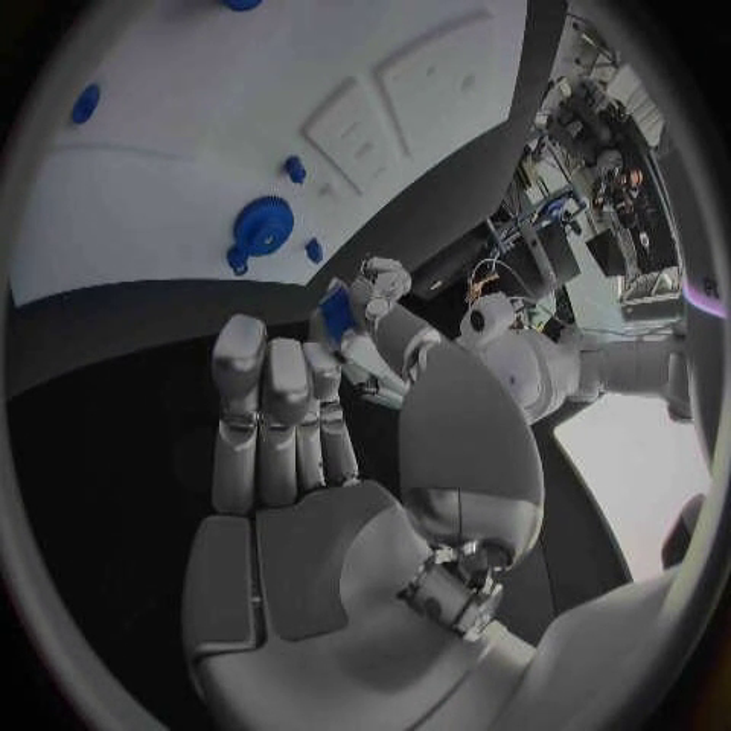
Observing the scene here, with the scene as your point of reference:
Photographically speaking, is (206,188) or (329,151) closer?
(206,188)

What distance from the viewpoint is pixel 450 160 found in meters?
0.217

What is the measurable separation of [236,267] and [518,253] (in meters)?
1.454

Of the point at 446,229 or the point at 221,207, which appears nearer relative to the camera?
the point at 221,207

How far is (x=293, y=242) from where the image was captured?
0.229 metres

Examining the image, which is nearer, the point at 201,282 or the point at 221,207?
the point at 221,207

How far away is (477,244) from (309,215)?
146.7 cm

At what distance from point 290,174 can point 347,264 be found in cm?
25.0

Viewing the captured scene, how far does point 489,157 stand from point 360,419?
3.447 feet

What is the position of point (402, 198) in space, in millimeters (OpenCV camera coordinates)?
(64, -199, 265)

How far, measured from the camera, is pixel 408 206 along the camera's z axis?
0.952 ft

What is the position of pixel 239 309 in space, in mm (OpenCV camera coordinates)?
(-192, -70, 290)

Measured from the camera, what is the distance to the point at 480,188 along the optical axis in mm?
316

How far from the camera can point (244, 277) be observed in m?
0.229

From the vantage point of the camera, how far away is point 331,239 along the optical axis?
0.883 ft

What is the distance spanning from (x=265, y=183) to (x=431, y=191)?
0.261 meters

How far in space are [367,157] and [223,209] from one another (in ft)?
0.455

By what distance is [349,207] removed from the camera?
0.227 metres

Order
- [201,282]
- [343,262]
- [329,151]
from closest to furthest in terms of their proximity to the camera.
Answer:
[329,151], [201,282], [343,262]

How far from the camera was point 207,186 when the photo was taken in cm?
10.5

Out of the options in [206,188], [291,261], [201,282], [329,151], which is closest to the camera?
[206,188]

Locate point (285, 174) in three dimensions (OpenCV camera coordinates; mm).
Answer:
(-64, -131, 140)

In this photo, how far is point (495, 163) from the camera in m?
0.249
